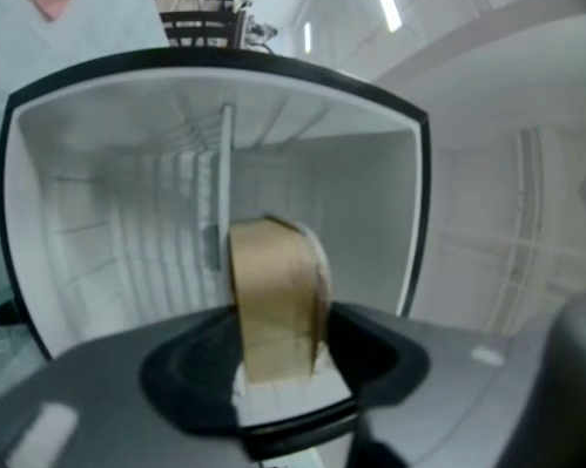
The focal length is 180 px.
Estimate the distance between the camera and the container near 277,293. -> It's roughly 3.4 inches from the lens.
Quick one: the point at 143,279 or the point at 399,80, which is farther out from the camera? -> Looks like the point at 399,80.
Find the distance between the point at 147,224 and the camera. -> Roughly 9.9 inches.
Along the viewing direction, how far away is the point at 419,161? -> Around 6.4 inches.
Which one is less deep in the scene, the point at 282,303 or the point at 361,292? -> Closer: the point at 282,303
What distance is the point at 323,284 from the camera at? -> 3.7 inches or so.
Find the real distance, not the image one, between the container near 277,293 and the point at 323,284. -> Somewhere around 1.0 inches.
